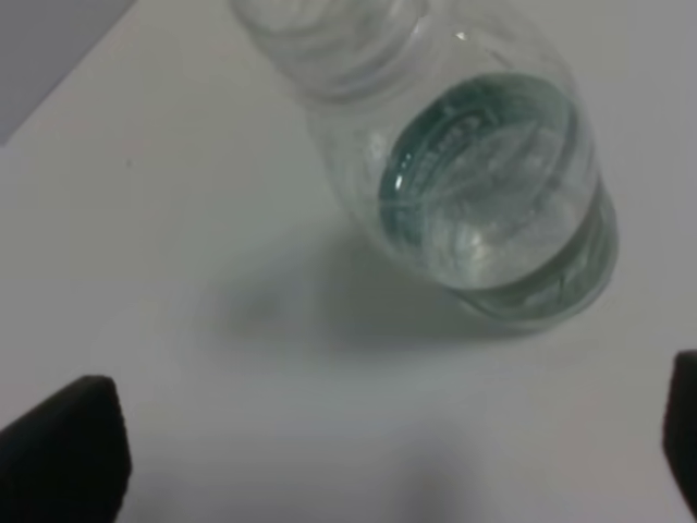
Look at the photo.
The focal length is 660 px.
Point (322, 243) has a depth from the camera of 0.276 m.
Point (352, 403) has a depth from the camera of 0.244 m.
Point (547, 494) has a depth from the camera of 0.201 m.
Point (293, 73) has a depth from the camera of 0.320 m.
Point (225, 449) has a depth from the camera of 0.264 m.
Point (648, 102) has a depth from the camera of 0.228 m.
